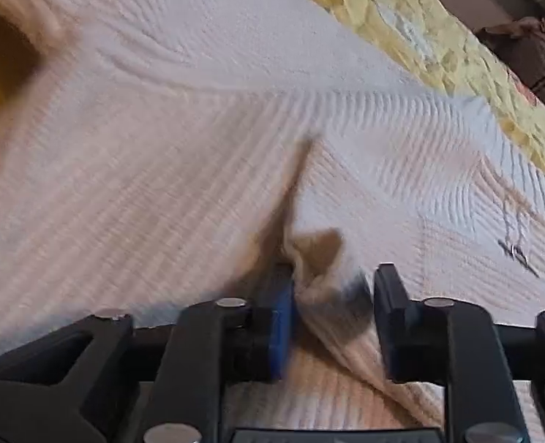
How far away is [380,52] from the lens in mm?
314

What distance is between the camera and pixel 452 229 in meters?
0.246

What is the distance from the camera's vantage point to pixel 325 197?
0.616ft

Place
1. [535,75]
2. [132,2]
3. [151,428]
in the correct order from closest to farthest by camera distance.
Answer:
[151,428], [132,2], [535,75]

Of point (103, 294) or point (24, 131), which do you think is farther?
point (103, 294)

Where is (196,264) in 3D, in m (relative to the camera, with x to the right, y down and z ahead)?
(-0.021, 0.012, 0.151)

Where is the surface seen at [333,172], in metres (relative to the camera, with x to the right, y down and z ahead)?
(0.022, -0.018, 0.198)

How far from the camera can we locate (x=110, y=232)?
141 millimetres

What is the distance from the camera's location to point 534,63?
1003 millimetres

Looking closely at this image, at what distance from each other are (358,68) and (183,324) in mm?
217

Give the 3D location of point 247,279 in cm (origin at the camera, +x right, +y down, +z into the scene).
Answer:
(-0.7, 1.7, 15.8)

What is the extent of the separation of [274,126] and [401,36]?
21.9 centimetres

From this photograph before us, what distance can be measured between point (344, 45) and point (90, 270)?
206mm

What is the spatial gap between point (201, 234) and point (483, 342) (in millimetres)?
93

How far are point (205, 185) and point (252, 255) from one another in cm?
2.6

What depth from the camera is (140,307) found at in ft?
0.440

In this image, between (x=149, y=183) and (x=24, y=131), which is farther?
(x=149, y=183)

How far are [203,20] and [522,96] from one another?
446 mm

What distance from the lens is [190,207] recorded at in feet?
0.528

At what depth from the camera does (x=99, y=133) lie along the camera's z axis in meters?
0.151

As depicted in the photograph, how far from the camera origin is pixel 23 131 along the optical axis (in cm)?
10.8

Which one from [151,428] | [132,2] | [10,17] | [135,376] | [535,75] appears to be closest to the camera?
[151,428]

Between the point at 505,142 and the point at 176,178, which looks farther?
the point at 505,142
